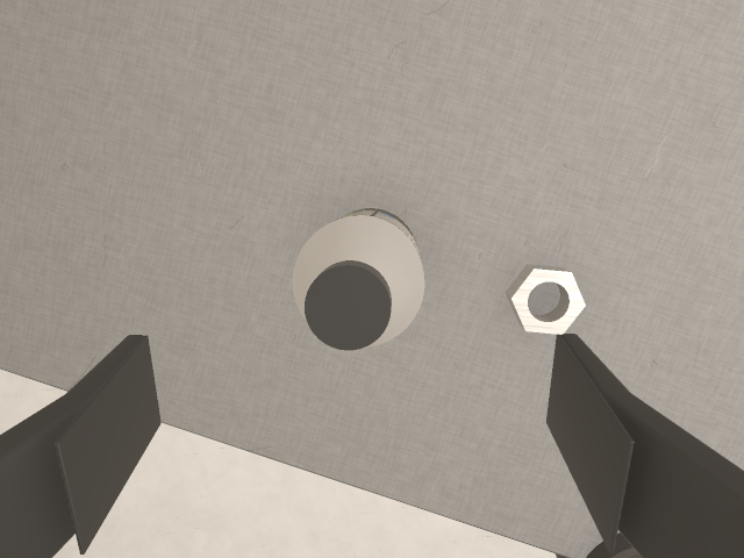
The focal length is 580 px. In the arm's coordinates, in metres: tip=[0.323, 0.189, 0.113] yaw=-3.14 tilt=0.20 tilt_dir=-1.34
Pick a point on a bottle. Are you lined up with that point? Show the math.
Bottle: at (356, 287)
Going straight down, the gripper lands at: (369, 312)
Error right in the image ≈ -0.005 m
Error up in the image ≈ 0.009 m
Image right, in the arm's axes = (cos(yaw), sin(yaw)) = (cos(-3.14), sin(-3.14)) = (-1.000, -0.002)
Image up, in the arm's axes = (-sin(yaw), cos(yaw)) = (0.002, -1.000)
Move = error right * image right + error up * image up = -0.005 * (-1.000, -0.002) + 0.009 * (0.002, -1.000) = (0.005, -0.009) m
Target = tip + move = (0.323, 0.189) + (0.005, -0.009) = (0.328, 0.180) m
Length of the move = sqrt(0.005^2 + (-0.009)^2) = 0.010 m
Lined up (within 0.02 m)? 0.010 < 0.02, so yes
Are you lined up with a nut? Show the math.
Nut: at (559, 313)
Going straight down, the gripper lands at: (369, 312)
Error right in the image ≈ 0.108 m
Error up in the image ≈ -0.033 m
Image right, in the arm's axes = (cos(yaw), sin(yaw)) = (cos(-3.14), sin(-3.14)) = (-1.000, -0.002)
Image up, in the arm's axes = (-sin(yaw), cos(yaw)) = (0.002, -1.000)
Move = error right * image right + error up * image up = 0.108 * (-1.000, -0.002) + (-0.033) * (0.002, -1.000) = (-0.108, 0.033) m
Target = tip + move = (0.323, 0.189) + (-0.108, 0.033) = (0.215, 0.222) m
Length of the move = sqrt((-0.108)^2 + 0.033^2) = 0.113 m
Lined up (within 0.02 m)? 0.113 >= 0.02, so no
